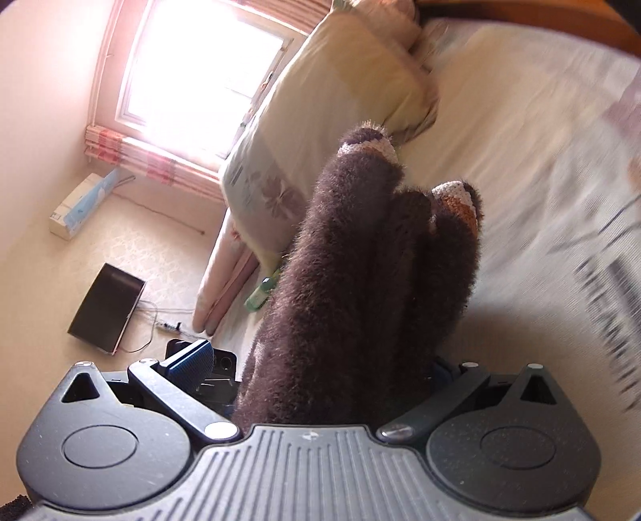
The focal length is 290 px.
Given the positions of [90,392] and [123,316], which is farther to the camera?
[123,316]

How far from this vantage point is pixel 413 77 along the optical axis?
414 millimetres

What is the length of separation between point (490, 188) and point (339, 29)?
0.48 m

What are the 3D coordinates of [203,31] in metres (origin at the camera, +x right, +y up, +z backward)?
(-0.933, 2.122, -1.874)

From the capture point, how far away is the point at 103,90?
7.372 ft

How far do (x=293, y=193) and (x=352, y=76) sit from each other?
0.947ft

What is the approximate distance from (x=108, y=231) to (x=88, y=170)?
106.1cm

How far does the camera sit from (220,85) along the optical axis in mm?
2326

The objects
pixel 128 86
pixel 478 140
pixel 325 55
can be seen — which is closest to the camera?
pixel 478 140

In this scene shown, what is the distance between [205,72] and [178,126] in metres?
0.71

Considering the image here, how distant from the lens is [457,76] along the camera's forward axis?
356 mm

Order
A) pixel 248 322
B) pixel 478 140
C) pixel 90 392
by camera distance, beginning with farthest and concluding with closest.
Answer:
pixel 248 322 > pixel 478 140 > pixel 90 392

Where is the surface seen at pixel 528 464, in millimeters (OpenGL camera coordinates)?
(43, -38, -37)

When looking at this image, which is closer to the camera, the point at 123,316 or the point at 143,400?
the point at 143,400

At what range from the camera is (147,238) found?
9.658 feet

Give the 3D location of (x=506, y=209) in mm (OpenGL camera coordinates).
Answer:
(181, 57, -227)

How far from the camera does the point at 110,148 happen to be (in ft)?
9.04

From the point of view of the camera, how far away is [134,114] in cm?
257.0

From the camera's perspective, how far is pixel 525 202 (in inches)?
8.15

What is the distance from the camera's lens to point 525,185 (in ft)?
0.69

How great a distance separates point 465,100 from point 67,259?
10.796ft

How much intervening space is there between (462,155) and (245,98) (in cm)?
269.9

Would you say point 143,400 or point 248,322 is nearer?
point 143,400
